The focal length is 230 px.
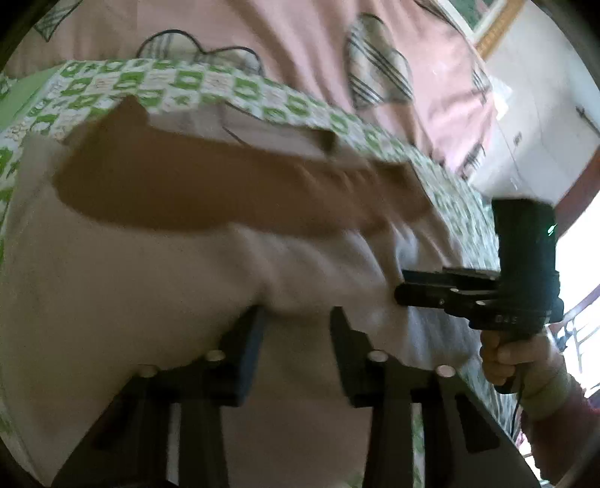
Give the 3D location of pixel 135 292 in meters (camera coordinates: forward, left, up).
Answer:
(0.096, 0.081, -0.020)

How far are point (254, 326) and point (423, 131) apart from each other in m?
0.586

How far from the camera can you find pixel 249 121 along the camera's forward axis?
0.232 m

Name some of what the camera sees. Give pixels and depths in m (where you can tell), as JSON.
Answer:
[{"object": "green-and-white checked cloth", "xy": [180, 86], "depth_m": 0.206}, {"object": "wide brown band", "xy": [210, 180]}, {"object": "small cream garment", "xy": [112, 282]}, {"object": "pink bedsheet", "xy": [300, 49]}]

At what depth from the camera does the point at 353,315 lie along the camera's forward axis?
152 millimetres

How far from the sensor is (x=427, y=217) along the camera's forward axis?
0.298m

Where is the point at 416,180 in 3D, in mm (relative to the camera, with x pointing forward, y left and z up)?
(302, -181, 107)

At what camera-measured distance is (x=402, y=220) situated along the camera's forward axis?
0.262 m

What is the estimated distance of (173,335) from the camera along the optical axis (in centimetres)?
9.6

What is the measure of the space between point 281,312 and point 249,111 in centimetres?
24.5

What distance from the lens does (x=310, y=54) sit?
0.901 ft

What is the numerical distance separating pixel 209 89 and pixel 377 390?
328 millimetres

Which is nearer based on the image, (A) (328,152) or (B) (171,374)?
(B) (171,374)

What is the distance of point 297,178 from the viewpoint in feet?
0.657

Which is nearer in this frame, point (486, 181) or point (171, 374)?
point (171, 374)

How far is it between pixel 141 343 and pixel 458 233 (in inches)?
19.37

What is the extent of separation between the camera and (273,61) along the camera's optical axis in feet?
0.893

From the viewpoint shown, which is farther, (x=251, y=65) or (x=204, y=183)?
(x=251, y=65)
